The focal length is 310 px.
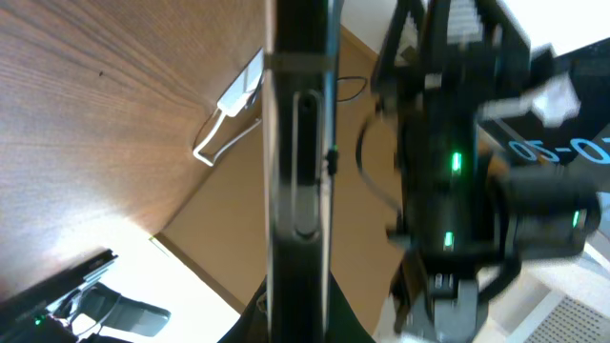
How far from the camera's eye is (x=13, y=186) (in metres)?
0.234

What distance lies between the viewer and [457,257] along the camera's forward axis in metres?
0.233

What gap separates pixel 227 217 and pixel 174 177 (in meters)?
0.331

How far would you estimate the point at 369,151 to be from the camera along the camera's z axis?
2.866ft

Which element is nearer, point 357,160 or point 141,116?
point 141,116

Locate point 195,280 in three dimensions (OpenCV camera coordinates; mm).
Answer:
(-328, 325, 921)

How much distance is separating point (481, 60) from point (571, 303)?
262.7cm

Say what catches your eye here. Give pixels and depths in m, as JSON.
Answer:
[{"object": "phone", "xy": [300, 163], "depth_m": 0.056}]

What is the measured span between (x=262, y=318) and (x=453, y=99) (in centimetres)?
19.2

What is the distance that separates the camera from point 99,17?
192mm

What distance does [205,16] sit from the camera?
291mm

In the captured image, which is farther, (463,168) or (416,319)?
(416,319)

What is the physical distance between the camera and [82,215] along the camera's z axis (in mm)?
368

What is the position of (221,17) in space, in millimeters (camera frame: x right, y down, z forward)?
(-87, -160, 319)

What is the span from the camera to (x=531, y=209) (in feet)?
0.710

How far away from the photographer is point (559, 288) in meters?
2.002

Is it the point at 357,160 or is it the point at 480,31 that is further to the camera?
the point at 357,160

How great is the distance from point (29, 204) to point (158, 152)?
0.181m
